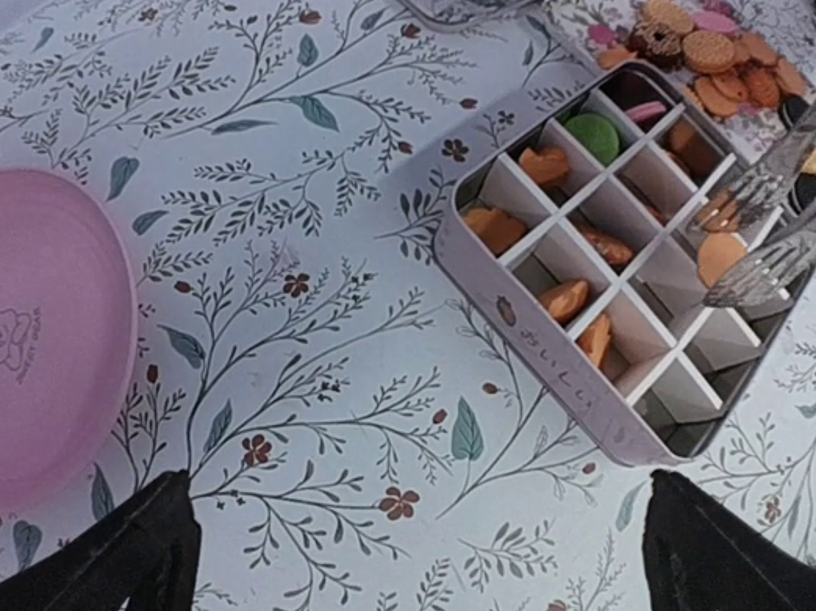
Question: The round golden cookie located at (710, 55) would vanish from the frame earliest under a pan in which direction, right or left?
Answer: left

Question: To close up the packing gap between the gripper and the round golden cookie, which direction should the round golden cookie be pushed, as seen from the camera, left or right?
Answer: left

